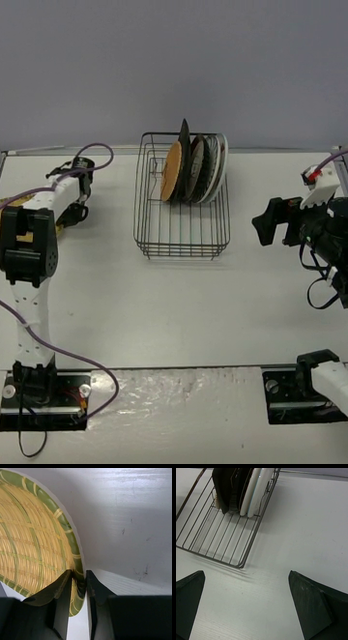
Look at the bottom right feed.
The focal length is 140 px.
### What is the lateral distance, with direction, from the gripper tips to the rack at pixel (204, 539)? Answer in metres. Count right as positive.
-0.152

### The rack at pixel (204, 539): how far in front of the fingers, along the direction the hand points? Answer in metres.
0.291

